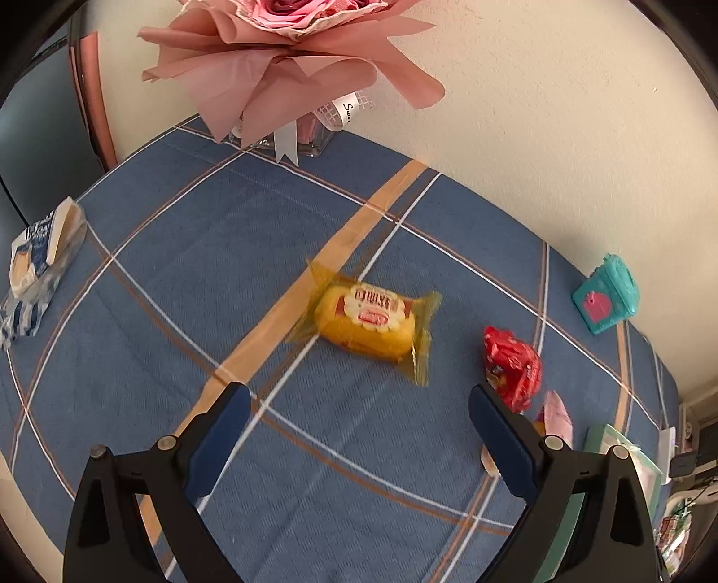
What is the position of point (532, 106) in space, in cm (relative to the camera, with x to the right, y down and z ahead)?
(21.6, -25.0, 21.9)

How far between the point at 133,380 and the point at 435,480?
0.832ft

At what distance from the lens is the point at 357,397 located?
0.650 feet

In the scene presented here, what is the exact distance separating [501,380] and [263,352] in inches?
7.64

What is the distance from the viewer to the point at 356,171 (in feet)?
1.048

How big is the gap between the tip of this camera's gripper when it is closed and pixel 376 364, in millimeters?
84

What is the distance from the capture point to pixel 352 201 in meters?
0.290

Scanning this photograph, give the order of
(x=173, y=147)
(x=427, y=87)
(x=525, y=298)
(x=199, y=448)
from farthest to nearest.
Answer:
(x=173, y=147)
(x=525, y=298)
(x=427, y=87)
(x=199, y=448)

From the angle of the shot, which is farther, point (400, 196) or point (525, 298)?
point (400, 196)

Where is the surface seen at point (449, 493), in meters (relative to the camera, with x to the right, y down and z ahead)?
(0.073, 0.146, 0.173)

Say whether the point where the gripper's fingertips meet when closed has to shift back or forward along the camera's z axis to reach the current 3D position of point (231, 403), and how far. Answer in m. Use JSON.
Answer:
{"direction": "back", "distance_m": 0.044}

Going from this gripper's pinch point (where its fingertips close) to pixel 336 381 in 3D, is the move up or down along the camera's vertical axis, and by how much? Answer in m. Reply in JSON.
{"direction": "down", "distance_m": 0.020}

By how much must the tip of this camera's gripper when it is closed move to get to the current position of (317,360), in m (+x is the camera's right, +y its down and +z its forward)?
(-0.030, 0.005, 0.075)

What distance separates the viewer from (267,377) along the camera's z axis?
0.627 feet

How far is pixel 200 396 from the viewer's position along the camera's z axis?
173mm

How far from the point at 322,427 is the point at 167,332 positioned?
0.484 feet

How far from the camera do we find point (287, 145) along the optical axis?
26.8 centimetres

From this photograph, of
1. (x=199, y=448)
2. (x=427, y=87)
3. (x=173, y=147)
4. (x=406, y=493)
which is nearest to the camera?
(x=199, y=448)

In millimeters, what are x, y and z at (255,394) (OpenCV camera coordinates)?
(-74, 62, 183)

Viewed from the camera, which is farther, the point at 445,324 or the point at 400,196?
the point at 400,196

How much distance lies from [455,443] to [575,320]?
0.801 ft

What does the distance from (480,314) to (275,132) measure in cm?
29.0

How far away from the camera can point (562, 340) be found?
0.851 ft

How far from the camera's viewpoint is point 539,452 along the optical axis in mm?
60

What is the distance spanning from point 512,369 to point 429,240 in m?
0.161

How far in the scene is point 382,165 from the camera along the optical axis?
337 millimetres

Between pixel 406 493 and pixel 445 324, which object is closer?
pixel 406 493
